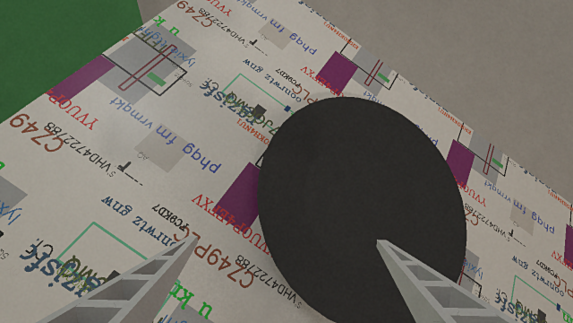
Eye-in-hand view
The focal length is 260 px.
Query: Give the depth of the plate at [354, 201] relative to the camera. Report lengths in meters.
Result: 0.254
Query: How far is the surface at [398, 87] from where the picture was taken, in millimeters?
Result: 329
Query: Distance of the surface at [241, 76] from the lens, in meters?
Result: 0.269
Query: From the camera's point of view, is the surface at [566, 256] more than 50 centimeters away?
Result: no
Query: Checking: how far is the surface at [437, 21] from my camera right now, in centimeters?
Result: 156.6
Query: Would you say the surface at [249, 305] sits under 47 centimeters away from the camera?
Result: yes
